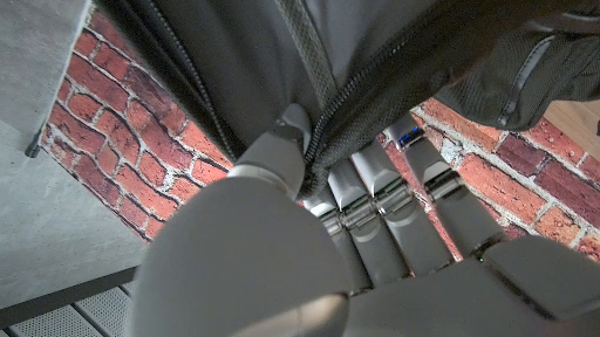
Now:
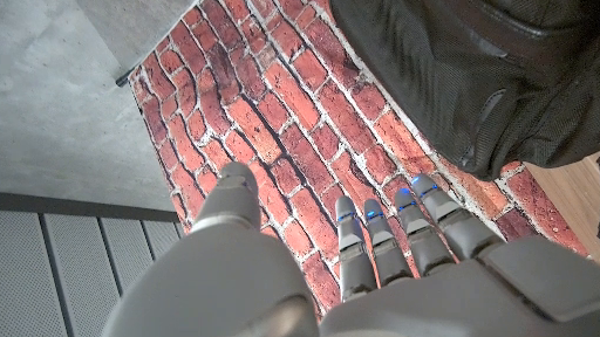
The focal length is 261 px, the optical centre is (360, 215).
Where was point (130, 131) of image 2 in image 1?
[67, 201]
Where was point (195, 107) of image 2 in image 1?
[140, 149]
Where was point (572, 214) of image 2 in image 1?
[566, 121]
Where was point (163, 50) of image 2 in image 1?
[68, 97]
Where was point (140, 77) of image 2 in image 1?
[54, 138]
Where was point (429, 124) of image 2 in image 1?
[452, 92]
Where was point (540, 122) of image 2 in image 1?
[590, 59]
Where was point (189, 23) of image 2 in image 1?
[85, 54]
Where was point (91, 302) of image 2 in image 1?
out of view
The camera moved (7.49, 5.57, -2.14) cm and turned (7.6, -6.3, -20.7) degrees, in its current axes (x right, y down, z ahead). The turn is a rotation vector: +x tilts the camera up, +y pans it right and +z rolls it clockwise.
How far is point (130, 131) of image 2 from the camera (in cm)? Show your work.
In image 1: (67, 201)
Lens distortion: small, but non-square pixels can throw off triangulation
Depth ≈ 106.7 cm
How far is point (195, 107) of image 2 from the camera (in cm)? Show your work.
In image 1: (140, 149)
Lens distortion: small, but non-square pixels can throw off triangulation
Depth ≈ 76.4 cm
